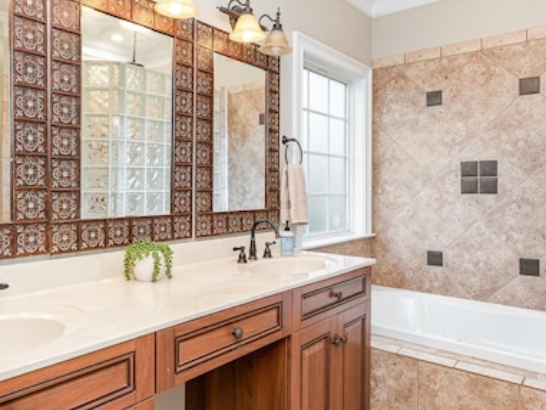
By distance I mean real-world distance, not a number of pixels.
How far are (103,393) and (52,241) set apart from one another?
2.14 feet

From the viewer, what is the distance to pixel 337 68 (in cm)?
307

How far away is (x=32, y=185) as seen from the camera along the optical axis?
1.38 m

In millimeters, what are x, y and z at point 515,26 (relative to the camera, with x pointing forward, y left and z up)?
(2909, -1576, 1172)

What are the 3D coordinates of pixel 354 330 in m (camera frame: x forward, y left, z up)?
(2.11, -0.38, -0.60)

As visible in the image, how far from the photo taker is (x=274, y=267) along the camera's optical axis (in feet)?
7.14

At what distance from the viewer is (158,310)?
1236mm

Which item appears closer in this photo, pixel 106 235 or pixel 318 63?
pixel 106 235

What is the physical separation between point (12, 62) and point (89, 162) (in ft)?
1.35

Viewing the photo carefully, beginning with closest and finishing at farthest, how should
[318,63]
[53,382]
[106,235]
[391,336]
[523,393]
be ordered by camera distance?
1. [53,382]
2. [106,235]
3. [523,393]
4. [391,336]
5. [318,63]

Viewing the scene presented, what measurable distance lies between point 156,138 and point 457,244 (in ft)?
7.57

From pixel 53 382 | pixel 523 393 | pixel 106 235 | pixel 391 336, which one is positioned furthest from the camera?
pixel 391 336

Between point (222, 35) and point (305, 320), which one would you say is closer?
point (305, 320)

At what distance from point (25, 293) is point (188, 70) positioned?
1.14 meters

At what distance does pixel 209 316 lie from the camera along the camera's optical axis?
130 cm

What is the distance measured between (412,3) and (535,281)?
212 cm

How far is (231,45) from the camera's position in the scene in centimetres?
214

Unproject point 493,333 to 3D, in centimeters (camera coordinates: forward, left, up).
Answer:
(291, -142, -83)

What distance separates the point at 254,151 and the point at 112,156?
2.86 ft

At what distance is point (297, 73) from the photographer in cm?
257

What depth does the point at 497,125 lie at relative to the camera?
2975 mm

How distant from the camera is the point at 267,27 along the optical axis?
7.86 ft

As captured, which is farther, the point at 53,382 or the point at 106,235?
the point at 106,235
